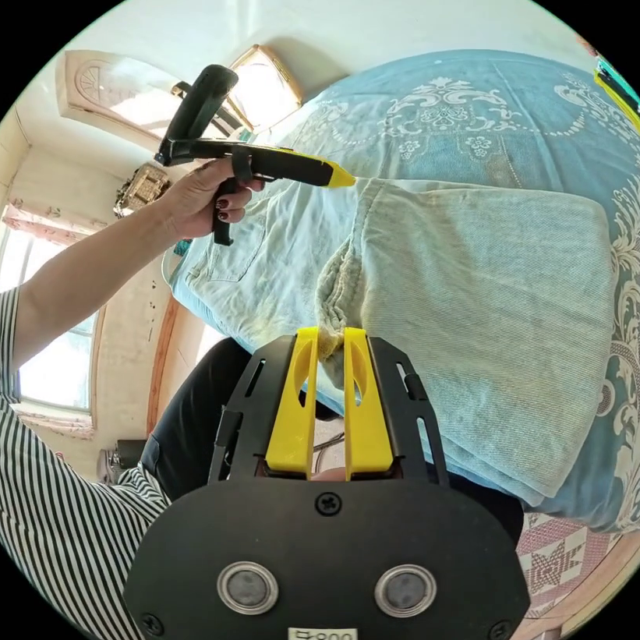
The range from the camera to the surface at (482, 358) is 0.22 m.
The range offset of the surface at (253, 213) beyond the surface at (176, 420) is 0.24 m.
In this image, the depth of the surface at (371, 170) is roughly 0.46 m.
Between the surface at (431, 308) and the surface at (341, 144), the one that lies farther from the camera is the surface at (341, 144).
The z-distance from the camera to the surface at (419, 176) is 0.37 m.
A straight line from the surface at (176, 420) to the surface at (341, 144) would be 0.92 m long.
